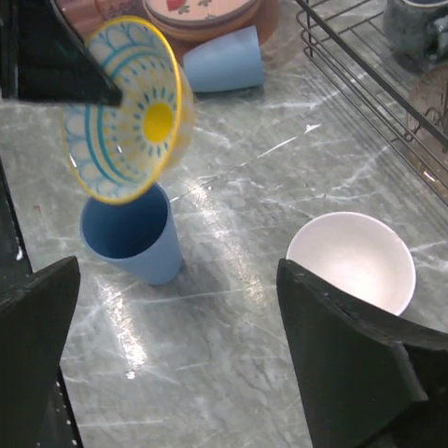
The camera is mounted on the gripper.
Question: Does hugging the left side of the frame give more or less clearance from the patterned bowl at pixel (120, 147) than hugging the right side?
Answer: Less

Question: If the light-blue cup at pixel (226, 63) were moved to the opposite side of the gripper, would it then be to the left of the gripper from the camera's view?
Answer: Yes

